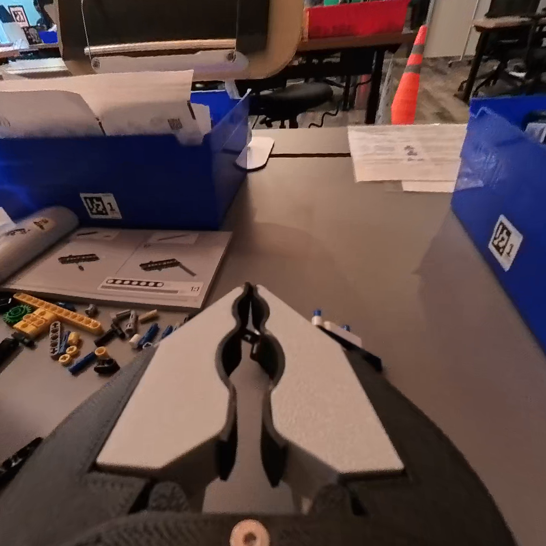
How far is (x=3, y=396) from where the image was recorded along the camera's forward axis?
0.648ft

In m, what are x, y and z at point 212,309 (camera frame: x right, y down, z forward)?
(-0.021, 0.013, 0.112)

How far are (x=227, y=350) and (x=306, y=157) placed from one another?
20.26 inches

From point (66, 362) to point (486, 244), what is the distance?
36.1cm

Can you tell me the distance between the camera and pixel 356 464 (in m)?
0.061

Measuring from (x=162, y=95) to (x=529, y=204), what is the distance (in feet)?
0.963

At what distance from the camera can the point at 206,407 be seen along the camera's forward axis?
7.2cm

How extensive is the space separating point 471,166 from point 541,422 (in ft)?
0.830

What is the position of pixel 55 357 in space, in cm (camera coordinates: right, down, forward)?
(-16.0, 6.3, 22.3)

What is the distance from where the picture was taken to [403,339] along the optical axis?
23.6cm

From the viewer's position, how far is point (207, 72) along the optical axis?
1.453 feet

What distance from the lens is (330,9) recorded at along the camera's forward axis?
61.00 inches

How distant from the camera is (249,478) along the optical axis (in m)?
0.157

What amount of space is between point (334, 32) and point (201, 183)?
1.623 m

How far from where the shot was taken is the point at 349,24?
5.197 feet

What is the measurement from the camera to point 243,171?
489 mm

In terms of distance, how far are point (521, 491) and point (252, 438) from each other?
5.28 inches

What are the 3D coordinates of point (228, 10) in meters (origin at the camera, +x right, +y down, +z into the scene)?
(-0.056, -0.301, 0.426)
